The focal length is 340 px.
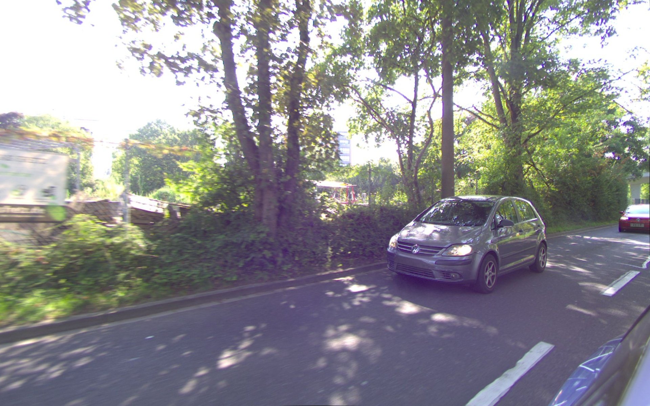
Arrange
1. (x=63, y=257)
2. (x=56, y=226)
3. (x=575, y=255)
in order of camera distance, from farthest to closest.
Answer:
(x=575, y=255) → (x=56, y=226) → (x=63, y=257)

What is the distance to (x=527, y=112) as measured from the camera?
14.7 m

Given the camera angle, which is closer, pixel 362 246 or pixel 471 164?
pixel 362 246

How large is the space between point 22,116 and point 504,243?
5838cm

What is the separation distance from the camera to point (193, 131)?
17.0 ft

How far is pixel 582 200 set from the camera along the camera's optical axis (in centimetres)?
2047

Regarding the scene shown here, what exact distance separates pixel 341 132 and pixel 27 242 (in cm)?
594

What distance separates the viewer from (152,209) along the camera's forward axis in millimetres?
5773

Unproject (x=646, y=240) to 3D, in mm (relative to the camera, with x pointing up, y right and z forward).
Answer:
(-1537, 12503, 12906)

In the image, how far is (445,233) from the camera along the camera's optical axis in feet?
18.3

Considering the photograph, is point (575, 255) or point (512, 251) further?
point (575, 255)

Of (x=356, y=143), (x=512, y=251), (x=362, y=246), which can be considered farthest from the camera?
(x=356, y=143)

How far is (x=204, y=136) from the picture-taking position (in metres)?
5.31

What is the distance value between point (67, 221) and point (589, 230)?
70.0ft

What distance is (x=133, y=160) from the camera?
17.5 ft

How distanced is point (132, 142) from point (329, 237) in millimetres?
4158

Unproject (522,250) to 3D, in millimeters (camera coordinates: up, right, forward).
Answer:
(-895, 3683, 6139)

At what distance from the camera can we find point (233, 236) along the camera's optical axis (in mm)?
5943

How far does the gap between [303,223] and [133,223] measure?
3.37 m

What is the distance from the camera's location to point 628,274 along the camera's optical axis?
6733mm

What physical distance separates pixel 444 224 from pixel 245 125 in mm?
3978

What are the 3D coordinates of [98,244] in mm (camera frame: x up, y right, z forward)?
(-627, -3181, 4808)

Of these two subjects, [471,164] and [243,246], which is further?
[471,164]
